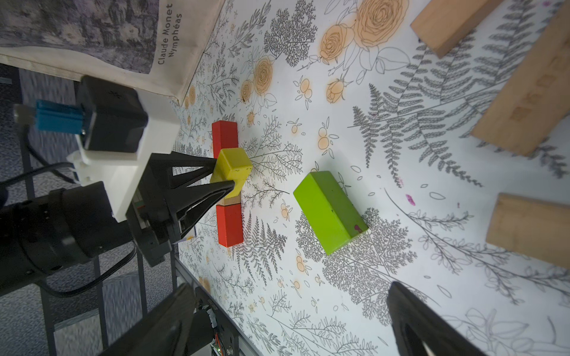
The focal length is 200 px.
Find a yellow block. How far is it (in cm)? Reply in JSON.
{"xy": [234, 165], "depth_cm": 23.0}
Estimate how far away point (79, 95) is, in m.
0.112
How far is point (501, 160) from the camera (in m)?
0.110
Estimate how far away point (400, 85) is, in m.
0.143
